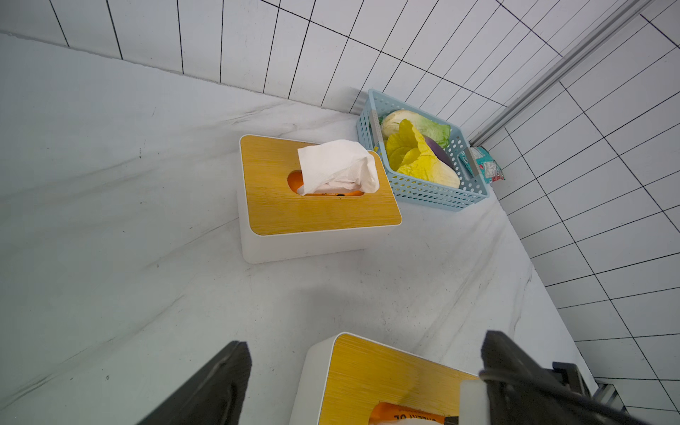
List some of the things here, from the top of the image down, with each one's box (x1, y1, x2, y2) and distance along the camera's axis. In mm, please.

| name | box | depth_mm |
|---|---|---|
| blue plastic basket | [357, 89, 489, 210] | 573 |
| green cabbage | [381, 109, 451, 148] | 548 |
| yellow leafy vegetable | [385, 119, 460, 188] | 449 |
| tissue box | [237, 135, 402, 264] | 259 |
| teal plastic packet | [459, 147, 504, 183] | 736 |
| tissue box | [290, 333, 477, 425] | 222 |

